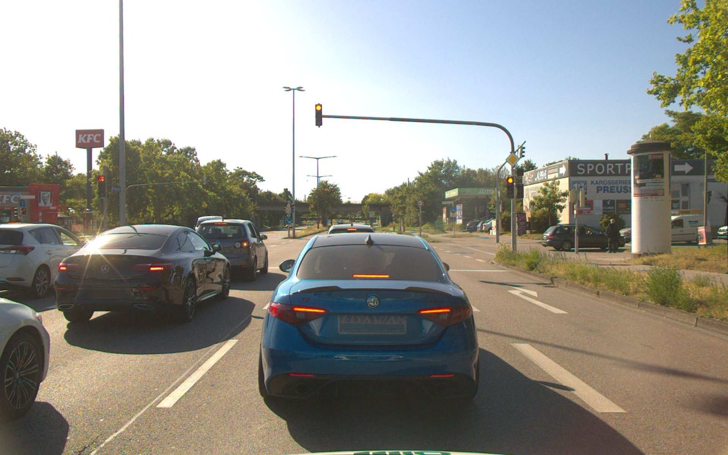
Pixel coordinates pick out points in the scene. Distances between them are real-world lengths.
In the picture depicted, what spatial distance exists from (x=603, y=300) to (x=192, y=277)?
8448 mm

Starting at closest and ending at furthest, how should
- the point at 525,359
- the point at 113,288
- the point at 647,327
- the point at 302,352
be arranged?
the point at 302,352 < the point at 525,359 < the point at 113,288 < the point at 647,327

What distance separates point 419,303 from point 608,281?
10.7 metres

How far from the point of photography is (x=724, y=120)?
1836 centimetres

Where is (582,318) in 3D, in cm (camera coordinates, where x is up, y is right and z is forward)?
(-153, 361, 1038)

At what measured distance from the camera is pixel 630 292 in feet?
42.2

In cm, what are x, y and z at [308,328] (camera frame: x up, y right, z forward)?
(-74, -46, 458)

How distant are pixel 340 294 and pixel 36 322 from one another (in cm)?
247

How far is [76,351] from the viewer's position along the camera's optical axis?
24.1ft

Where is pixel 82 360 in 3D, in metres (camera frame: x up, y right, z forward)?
(-1.45, -3.20, 6.84)

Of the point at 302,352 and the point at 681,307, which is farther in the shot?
the point at 681,307

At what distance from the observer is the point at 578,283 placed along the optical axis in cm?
1533

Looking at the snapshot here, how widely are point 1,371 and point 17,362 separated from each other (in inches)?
11.3

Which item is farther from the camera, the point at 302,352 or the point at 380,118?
the point at 380,118

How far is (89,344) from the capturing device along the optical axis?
25.5 feet

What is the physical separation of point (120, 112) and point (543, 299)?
64.6 ft

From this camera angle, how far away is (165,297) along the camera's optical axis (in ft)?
28.1

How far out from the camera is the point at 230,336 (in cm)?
831

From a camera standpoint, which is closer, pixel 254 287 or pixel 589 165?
pixel 254 287

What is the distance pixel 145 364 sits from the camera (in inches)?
261

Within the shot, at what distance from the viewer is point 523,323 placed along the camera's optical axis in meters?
9.74

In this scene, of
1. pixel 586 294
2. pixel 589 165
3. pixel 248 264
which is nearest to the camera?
pixel 586 294

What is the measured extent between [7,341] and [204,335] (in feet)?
12.7
